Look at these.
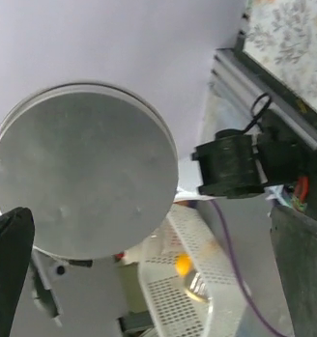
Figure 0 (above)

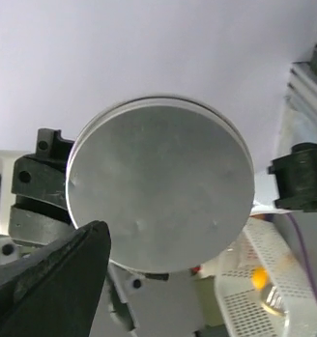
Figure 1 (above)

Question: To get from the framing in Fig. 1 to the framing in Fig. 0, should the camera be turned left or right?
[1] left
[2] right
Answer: 2

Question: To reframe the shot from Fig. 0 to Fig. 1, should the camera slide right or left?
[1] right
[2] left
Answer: 2

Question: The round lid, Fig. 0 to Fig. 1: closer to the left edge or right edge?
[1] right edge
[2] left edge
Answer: 1

